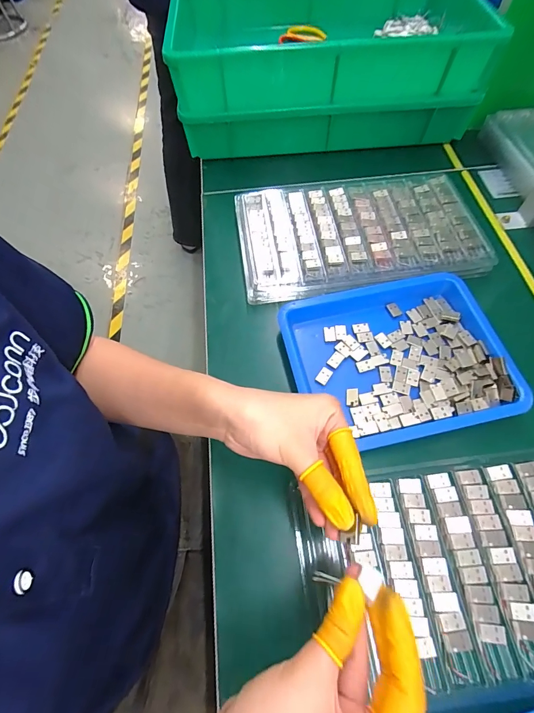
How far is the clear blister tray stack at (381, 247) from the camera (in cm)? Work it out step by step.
Endpoints: (240, 257), (480, 227)
Real size ≈ 30.9 cm
Apparent size = √((480 − 240)² + (257 − 227)²) = 242 px
Focal length ≈ 350 px
Depth = focal length × real size ÷ apparent size = 350 × 30.9 ÷ 242 = 44.7 cm
